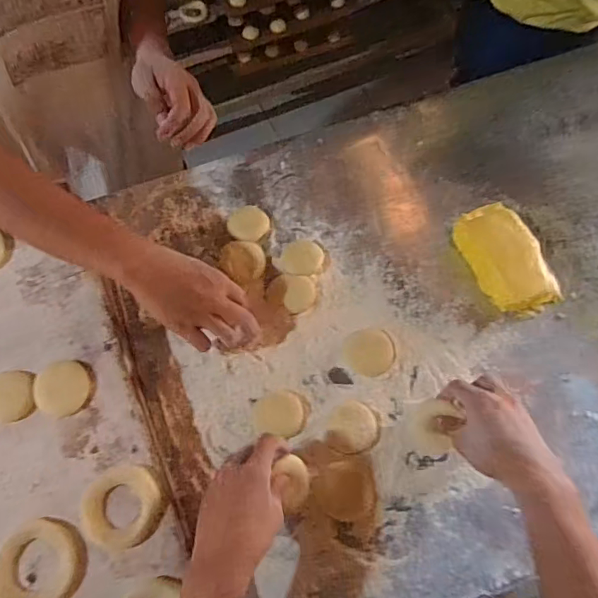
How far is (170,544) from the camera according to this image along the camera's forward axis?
477 millimetres

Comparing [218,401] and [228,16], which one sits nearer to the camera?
[218,401]

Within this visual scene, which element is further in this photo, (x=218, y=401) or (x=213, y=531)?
(x=218, y=401)

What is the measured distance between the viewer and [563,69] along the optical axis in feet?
3.00

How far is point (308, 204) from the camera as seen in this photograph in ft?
2.41

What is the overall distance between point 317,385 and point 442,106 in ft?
1.69

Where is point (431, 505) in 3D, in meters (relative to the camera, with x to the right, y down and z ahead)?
(0.143, 0.229, 0.565)

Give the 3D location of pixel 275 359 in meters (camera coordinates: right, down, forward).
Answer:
(-0.032, 0.077, 0.623)

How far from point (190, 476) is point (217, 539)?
154 millimetres

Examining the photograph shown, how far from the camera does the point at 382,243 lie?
0.71 m

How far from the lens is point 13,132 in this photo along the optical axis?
67.3 cm

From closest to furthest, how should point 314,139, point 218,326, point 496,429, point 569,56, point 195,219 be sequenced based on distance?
point 496,429
point 218,326
point 195,219
point 314,139
point 569,56

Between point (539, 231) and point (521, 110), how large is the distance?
23.6cm

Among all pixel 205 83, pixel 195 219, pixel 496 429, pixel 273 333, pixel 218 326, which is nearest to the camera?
pixel 496 429

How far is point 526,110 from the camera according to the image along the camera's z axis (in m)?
0.85

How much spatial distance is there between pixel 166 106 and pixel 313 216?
0.814 ft

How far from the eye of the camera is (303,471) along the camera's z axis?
1.771ft

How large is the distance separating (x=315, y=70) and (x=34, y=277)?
1.56 m

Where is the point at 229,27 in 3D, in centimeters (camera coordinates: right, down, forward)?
(-22.8, -85.4, 157.8)

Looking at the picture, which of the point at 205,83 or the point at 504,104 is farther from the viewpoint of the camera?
the point at 205,83

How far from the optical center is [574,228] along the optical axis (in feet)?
2.38

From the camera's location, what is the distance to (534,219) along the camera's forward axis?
0.73m

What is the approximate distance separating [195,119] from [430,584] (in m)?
0.60
